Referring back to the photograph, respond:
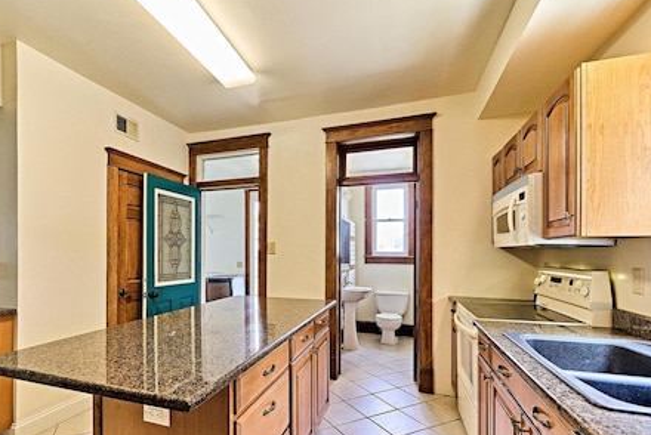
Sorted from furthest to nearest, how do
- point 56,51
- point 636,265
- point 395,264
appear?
point 395,264 → point 56,51 → point 636,265

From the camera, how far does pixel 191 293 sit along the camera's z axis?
3.77 meters

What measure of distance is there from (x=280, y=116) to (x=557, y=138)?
2.43m

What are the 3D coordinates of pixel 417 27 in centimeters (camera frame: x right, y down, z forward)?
(54, -115, 241)

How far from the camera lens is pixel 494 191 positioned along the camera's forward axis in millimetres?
3201

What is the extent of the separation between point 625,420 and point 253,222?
5222mm

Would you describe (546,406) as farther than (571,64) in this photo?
No

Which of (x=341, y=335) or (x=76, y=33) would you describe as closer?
(x=76, y=33)

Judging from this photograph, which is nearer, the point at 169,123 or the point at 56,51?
the point at 56,51

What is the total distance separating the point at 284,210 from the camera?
3.74m

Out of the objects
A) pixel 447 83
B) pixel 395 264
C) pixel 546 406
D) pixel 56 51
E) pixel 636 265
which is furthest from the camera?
pixel 395 264

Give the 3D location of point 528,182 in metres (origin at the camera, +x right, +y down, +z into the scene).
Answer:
(1.12, -0.18, 2.20)

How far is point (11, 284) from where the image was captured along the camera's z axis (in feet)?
7.04

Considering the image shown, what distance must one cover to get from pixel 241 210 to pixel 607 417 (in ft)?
18.4

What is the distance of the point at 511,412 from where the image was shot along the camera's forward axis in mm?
1464

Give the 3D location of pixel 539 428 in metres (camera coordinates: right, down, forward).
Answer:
(0.67, 0.68, 1.18)

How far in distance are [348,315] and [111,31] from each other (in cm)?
365

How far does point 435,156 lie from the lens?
3.41 metres

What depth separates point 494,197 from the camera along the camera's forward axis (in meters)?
3.07

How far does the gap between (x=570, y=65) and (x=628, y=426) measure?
2.19m

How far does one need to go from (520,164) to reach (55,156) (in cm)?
324

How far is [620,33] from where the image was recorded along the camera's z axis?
2.06m

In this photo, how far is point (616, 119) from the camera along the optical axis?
1.74 metres
